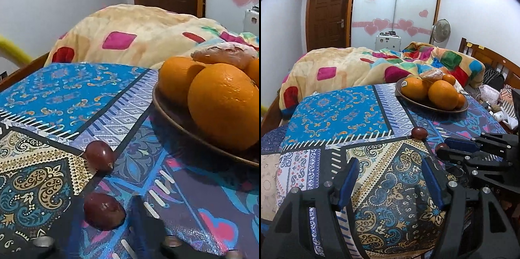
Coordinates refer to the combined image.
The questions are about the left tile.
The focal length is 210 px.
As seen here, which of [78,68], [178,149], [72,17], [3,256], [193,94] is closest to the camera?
[3,256]

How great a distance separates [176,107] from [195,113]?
0.056m

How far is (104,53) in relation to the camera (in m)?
0.559

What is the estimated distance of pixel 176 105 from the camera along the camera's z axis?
0.197 meters

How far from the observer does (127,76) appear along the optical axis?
299mm

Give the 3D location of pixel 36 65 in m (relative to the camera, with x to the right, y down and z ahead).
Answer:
(-0.323, -0.236, 0.670)

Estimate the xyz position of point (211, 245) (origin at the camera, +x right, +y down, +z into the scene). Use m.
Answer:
(0.050, 0.065, 0.100)

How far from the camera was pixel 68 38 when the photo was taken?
0.666m

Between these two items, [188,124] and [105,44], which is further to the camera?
[105,44]

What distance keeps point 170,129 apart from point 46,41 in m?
1.563

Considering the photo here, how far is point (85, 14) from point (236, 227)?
2.099 metres

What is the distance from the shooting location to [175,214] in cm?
11.9

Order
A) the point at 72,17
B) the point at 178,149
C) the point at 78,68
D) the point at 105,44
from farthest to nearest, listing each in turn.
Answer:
the point at 72,17 > the point at 105,44 > the point at 78,68 > the point at 178,149

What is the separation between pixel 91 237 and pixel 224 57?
15.9cm

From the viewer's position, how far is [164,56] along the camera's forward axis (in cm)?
49.6

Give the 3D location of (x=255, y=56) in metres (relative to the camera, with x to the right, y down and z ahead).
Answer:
(0.111, -0.066, 0.150)

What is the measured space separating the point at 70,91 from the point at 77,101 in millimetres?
36

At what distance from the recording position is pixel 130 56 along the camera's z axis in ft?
1.695

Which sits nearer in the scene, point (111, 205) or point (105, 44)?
point (111, 205)

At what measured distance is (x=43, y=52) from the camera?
1.428 m

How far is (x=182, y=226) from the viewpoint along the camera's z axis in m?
0.112

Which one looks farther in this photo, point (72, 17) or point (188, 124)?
point (72, 17)

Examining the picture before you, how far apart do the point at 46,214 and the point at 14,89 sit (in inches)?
9.62
